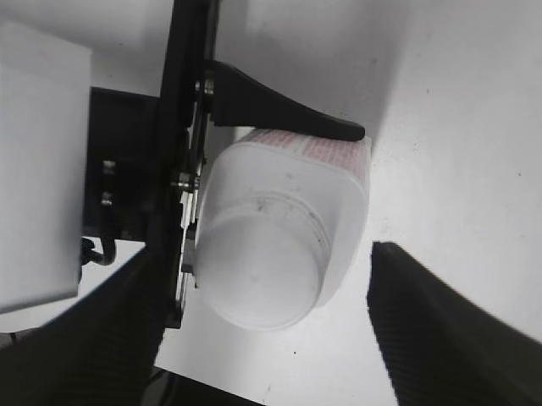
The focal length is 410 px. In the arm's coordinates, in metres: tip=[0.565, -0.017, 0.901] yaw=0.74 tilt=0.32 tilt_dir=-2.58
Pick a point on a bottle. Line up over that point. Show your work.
Bottle: at (283, 211)
Going straight down, the gripper lands at: (269, 274)
Offset right in the picture ≈ 0.003 m
Offset up in the picture ≈ 0.020 m
Picture right, in the arm's axes = (cos(yaw), sin(yaw)) = (cos(0.74), sin(0.74)) = (0.738, 0.674)
Picture up, in the arm's axes = (-sin(yaw), cos(yaw)) = (-0.674, 0.738)
Move = offset right × picture right + offset up × picture up = 0.003 × (0.738, 0.674) + 0.020 × (-0.674, 0.738) = (-0.011, 0.017) m
Goal = tip + move = (0.565, -0.017) + (-0.011, 0.017) = (0.554, 0.000) m
Distance to move = √((-0.011)² + 0.017²) = 0.02025 m
Lined up to begin with (within 0.02 m)? 0.02025 ≥ 0.02, so no
